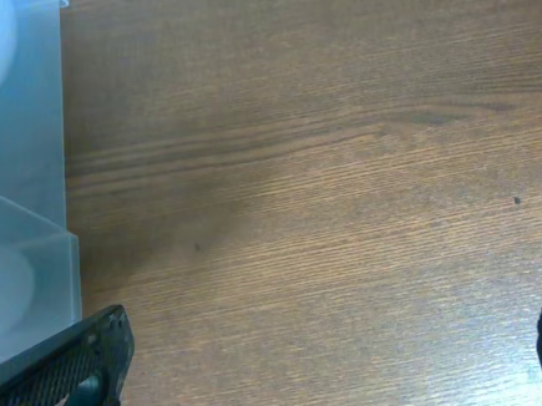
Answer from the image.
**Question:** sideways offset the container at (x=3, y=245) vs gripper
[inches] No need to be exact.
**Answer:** Something like 7in left.

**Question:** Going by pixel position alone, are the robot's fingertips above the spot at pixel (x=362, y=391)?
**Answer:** Yes.

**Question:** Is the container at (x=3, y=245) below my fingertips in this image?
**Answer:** No.

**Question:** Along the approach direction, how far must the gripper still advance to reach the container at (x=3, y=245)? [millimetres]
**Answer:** Close to 124mm.

